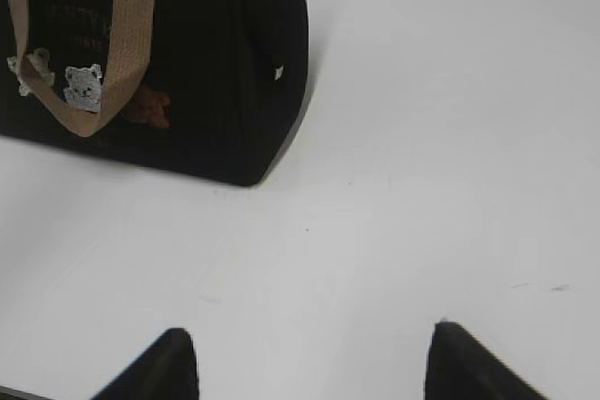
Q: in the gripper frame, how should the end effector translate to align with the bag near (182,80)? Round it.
Left: 9 cm, up: 2 cm.
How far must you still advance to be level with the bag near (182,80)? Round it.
31 cm.
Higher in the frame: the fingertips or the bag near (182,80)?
The bag near (182,80).
